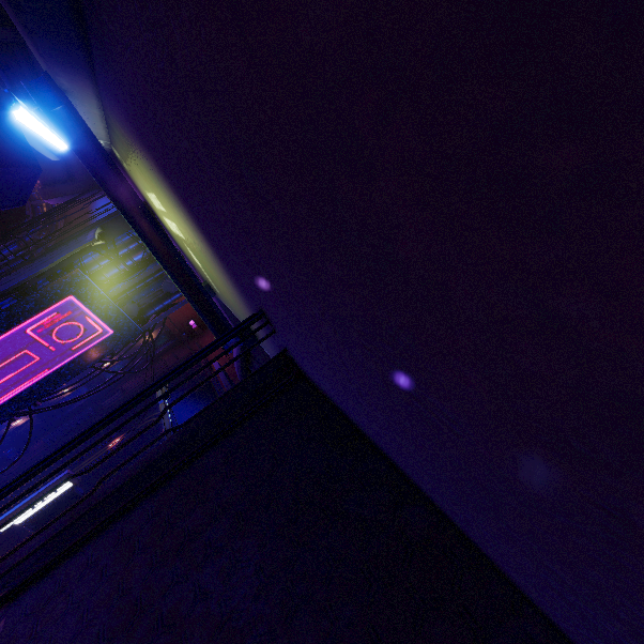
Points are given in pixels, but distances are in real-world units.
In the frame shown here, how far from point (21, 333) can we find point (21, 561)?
13446 mm

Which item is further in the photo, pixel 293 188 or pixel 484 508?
pixel 484 508

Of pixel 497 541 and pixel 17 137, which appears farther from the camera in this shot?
pixel 17 137

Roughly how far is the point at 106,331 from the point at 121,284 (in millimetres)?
2368

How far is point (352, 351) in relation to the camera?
215 centimetres

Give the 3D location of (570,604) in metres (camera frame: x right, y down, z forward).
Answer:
(1.23, 1.40, 1.68)

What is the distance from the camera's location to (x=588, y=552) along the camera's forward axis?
120 centimetres

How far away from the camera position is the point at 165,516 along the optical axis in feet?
13.7

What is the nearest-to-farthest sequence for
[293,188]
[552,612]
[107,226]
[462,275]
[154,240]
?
[462,275]
[293,188]
[552,612]
[154,240]
[107,226]

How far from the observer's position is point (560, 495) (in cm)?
113

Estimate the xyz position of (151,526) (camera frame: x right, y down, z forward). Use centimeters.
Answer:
(-207, 249, 414)

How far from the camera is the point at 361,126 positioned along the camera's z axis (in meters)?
0.85

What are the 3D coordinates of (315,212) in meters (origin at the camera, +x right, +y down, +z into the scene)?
(-0.03, -0.44, 1.37)

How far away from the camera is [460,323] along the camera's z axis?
3.29 feet

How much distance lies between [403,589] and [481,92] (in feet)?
10.6

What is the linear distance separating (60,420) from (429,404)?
154 ft

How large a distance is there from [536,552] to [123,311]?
58.5 feet

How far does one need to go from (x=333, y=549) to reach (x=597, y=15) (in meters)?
3.62

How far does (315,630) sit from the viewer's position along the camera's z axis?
105 inches

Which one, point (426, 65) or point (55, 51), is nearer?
point (426, 65)

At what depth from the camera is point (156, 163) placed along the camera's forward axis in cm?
433

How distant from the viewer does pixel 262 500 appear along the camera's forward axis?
3.79 m

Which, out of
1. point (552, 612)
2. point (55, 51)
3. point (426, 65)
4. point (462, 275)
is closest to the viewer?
point (426, 65)
